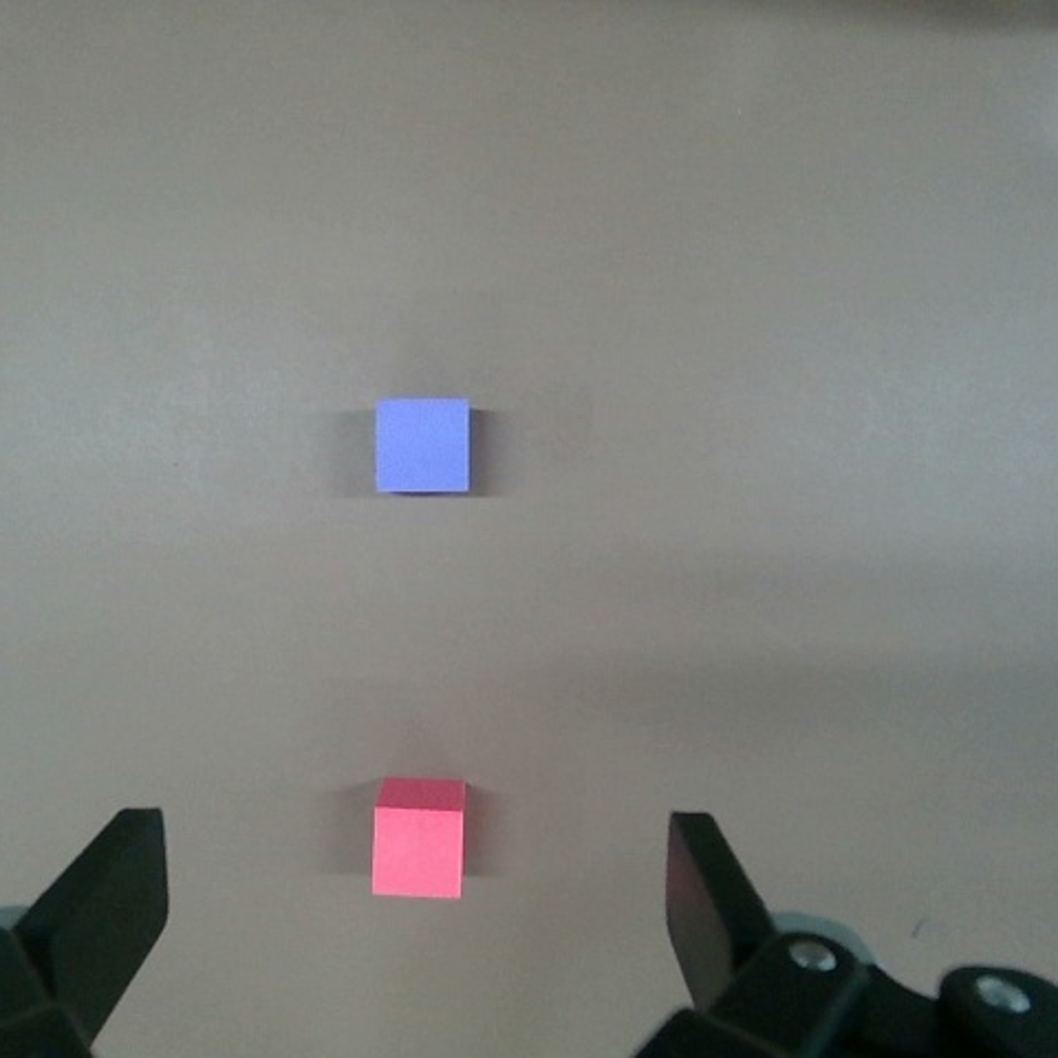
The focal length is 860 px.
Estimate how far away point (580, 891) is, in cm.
63.8
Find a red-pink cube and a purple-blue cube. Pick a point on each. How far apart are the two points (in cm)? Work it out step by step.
Red-pink cube: pixel (415, 810), depth: about 57.9 cm
Purple-blue cube: pixel (422, 430), depth: about 55.9 cm
Difference in the image plane: about 25.5 cm
Depth difference = 57.9 - 55.9 = 2.0 cm
Total distance = sqrt(difference in the image plane^2 + depth difference^2) = sqrt(25.5^2 + 2.0^2) = 25.6 cm
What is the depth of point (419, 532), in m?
0.622
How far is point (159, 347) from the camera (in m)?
0.614
